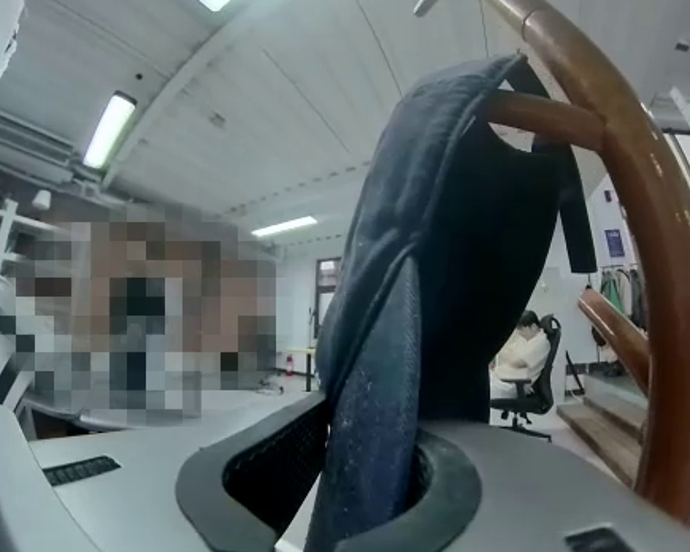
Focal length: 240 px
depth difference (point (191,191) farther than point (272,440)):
2.99m.
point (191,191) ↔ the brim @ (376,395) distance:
3.97m.
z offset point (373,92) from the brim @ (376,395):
1.63m.
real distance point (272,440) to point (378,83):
2.23m.
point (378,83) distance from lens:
1.61m.
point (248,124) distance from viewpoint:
2.00m.
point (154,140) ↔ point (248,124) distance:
1.13m.
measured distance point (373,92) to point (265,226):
2.66m.
